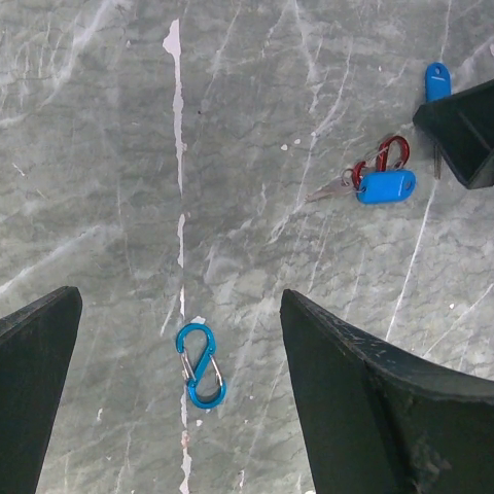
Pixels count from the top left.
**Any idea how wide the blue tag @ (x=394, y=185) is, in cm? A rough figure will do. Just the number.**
2

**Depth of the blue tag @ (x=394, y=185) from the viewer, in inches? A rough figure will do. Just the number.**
11

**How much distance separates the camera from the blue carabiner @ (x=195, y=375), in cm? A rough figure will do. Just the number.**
23

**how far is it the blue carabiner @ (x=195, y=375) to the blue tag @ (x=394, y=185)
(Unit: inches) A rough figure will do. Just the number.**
7

